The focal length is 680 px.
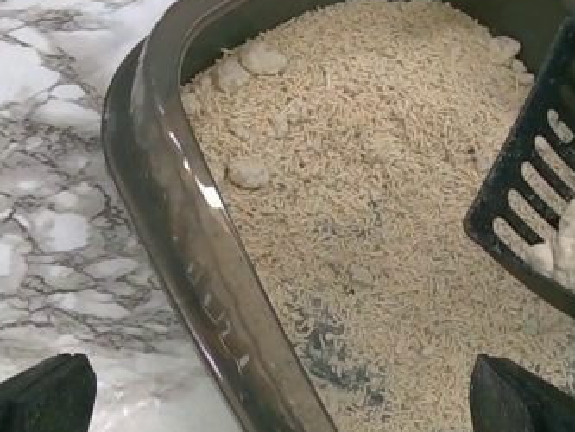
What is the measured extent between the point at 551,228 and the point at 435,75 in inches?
7.24

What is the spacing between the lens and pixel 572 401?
10.8cm

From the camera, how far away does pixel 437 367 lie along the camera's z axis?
1.146 ft

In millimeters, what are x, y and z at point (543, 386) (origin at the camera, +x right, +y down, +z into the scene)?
(45, 30, 116)

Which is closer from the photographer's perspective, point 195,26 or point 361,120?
point 195,26

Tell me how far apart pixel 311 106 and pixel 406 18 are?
8.6 cm

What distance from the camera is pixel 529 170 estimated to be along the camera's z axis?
233 millimetres

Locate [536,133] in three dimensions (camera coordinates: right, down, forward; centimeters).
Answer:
(8.4, -2.8, 23.0)

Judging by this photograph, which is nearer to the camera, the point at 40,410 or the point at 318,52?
the point at 40,410

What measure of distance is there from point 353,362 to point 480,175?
12.7 centimetres

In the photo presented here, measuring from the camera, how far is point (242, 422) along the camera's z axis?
0.274 meters

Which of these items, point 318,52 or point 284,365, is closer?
point 284,365

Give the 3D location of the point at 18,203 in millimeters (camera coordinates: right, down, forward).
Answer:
(-142, -6, 364)

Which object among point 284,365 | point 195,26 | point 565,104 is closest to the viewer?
point 565,104

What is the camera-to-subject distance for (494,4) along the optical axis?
15.40 inches

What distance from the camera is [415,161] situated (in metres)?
0.378

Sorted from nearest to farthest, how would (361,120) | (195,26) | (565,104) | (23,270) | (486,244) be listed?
(486,244) → (565,104) → (195,26) → (23,270) → (361,120)

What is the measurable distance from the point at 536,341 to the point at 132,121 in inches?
9.34

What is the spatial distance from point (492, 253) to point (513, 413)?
0.361ft

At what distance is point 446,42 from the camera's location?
40.1 cm

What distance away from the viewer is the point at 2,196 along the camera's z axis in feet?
1.197

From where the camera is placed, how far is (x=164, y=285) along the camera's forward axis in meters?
0.292

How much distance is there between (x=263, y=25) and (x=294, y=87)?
0.035 metres
